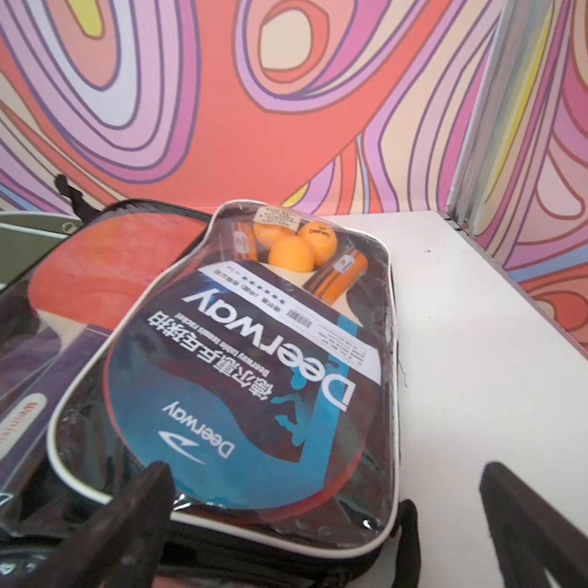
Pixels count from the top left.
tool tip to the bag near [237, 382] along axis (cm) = 7.7
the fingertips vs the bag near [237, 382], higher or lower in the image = lower
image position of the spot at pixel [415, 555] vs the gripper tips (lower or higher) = lower
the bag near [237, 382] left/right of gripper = left
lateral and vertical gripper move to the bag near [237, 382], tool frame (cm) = left 4.8; down 3.2
